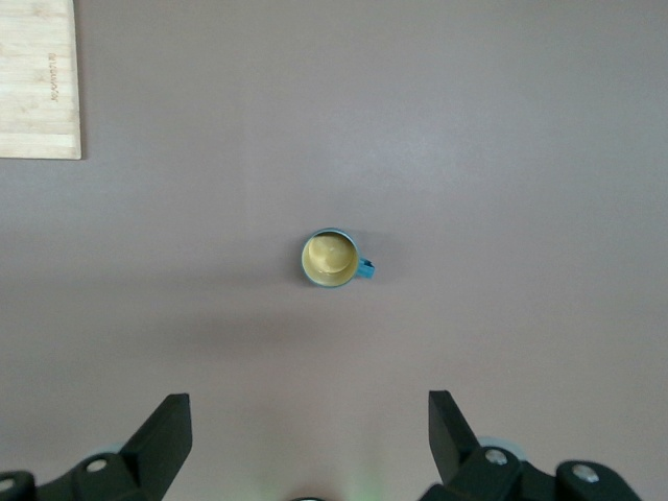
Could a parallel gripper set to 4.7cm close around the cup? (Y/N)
N.
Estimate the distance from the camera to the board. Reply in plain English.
Roughly 62cm.
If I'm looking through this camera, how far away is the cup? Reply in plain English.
The depth is 64cm.
